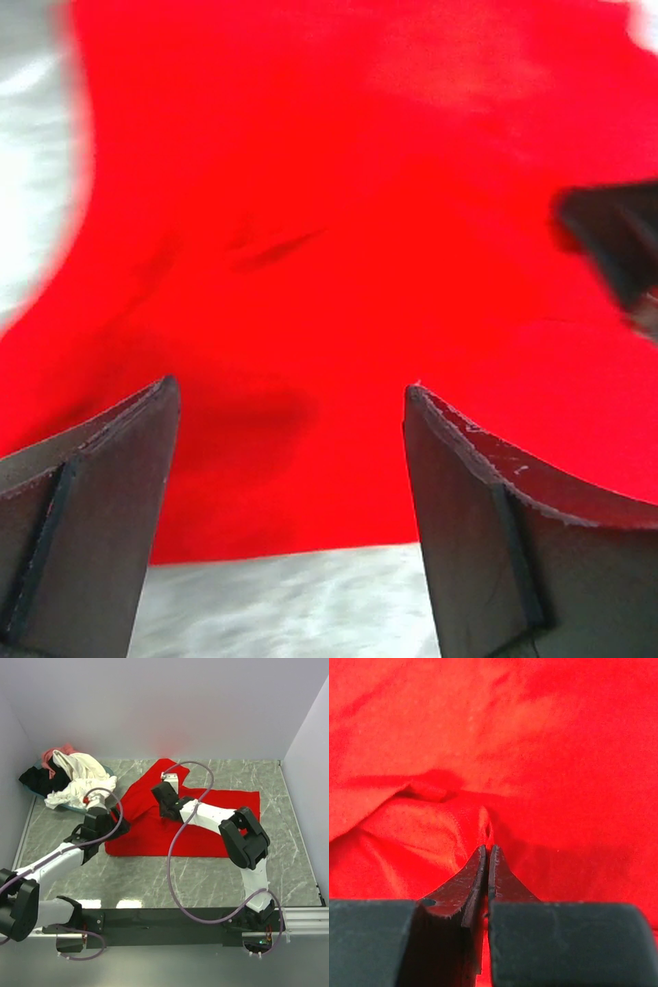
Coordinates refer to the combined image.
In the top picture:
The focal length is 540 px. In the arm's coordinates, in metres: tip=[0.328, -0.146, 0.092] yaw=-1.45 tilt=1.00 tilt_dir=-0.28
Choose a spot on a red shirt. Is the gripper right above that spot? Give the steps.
Red shirt: pixel (354, 206)
Spot straight below the gripper: (196, 375)
Gap right in the image ~ 0.075 m
Gap up in the image ~ 0.078 m
Image right, in the arm's axes = (cos(yaw), sin(yaw)) = (cos(-1.45), sin(-1.45)) = (0.121, -0.993)
Image up, in the arm's axes = (-sin(yaw), cos(yaw)) = (0.993, 0.121)
Move = gap right * image right + gap up * image up = 0.075 * (0.121, -0.993) + 0.078 * (0.993, 0.121) = (0.087, -0.065) m
Target = tip + move = (0.328, -0.146) + (0.087, -0.065) = (0.415, -0.211) m
Distance to move = sqrt(0.087**2 + (-0.065)**2) = 0.109 m
Lined up (within 0.02 m)? 0.109 >= 0.02, so no
